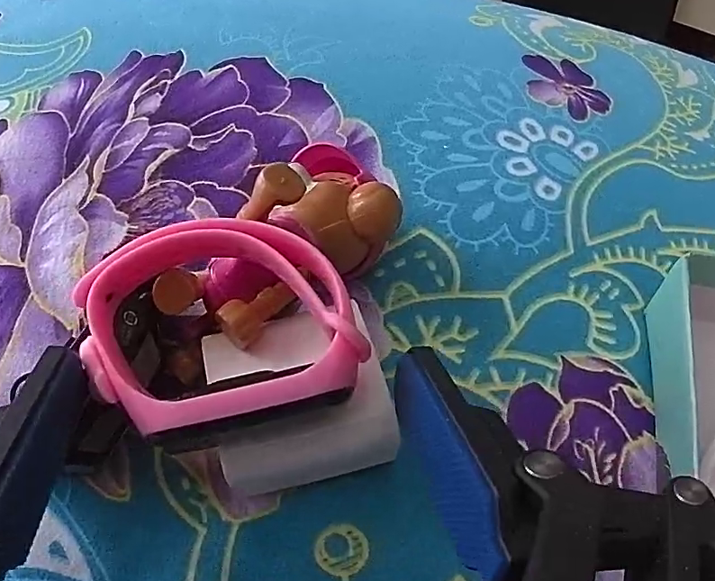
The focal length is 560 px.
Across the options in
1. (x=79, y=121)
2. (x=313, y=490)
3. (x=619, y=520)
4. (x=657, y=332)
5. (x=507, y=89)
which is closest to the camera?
(x=619, y=520)

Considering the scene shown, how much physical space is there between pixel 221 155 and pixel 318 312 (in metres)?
0.11

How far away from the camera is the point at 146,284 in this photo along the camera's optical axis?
133mm

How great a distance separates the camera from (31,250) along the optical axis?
171 millimetres

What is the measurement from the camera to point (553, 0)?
1.01 m

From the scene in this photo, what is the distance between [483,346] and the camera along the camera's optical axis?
0.17 m

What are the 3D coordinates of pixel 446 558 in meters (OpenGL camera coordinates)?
(0.026, -0.070, -0.132)

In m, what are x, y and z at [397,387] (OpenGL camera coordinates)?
(0.010, -0.022, -0.125)

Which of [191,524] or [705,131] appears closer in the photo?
[191,524]

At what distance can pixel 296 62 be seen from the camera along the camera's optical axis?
0.785ft

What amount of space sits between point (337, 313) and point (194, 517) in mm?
67

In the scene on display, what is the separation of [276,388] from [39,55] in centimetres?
25.0

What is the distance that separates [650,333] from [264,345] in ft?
0.42

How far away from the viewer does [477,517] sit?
80 millimetres

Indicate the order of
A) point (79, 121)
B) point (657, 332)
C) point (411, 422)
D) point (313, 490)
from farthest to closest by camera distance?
point (79, 121) → point (657, 332) → point (313, 490) → point (411, 422)

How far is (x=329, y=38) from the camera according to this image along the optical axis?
25.2 cm

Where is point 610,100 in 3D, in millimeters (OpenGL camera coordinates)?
(124, 83, -232)

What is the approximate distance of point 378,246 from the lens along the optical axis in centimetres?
16.6

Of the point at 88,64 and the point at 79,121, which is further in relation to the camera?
the point at 88,64

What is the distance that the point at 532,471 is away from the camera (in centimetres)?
8.3

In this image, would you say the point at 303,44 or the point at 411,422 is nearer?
the point at 411,422

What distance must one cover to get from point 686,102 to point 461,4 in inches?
5.36

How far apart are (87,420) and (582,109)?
227 millimetres
